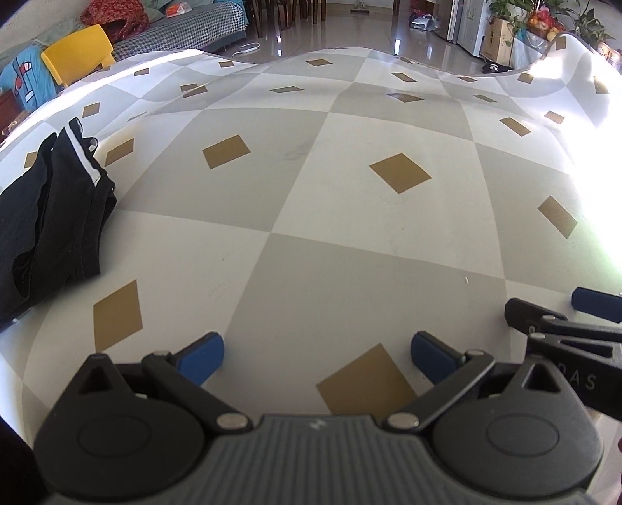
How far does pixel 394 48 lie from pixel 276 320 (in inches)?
94.71

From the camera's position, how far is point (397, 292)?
17.5 centimetres

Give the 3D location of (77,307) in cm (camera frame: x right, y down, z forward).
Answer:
(-18.9, 3.1, 16.9)

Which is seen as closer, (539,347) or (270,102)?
(539,347)

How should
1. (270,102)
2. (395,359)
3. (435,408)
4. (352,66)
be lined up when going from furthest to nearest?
(352,66) → (270,102) → (395,359) → (435,408)

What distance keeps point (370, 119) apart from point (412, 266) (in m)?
0.200

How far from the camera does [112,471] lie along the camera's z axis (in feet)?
0.116

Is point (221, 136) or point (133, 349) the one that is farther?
point (221, 136)

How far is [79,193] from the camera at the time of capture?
18.3cm

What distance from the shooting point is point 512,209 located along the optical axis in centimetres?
21.8

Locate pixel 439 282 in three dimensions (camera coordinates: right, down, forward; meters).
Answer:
(0.080, 0.009, 0.178)

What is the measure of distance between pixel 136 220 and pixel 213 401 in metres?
0.217

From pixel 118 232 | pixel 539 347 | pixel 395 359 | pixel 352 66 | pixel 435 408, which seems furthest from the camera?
pixel 352 66

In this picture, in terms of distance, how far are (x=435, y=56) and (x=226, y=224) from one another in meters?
2.412

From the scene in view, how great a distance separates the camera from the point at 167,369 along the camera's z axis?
0.080m

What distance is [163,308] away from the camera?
0.560 ft

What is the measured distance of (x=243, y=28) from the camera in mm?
1526

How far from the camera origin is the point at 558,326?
9.9 cm

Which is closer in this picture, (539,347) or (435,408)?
(435,408)

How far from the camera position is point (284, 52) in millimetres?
1461

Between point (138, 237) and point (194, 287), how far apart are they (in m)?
0.082

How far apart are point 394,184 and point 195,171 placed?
0.185 m

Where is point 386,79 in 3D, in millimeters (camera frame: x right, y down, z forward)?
(127, -349, 443)
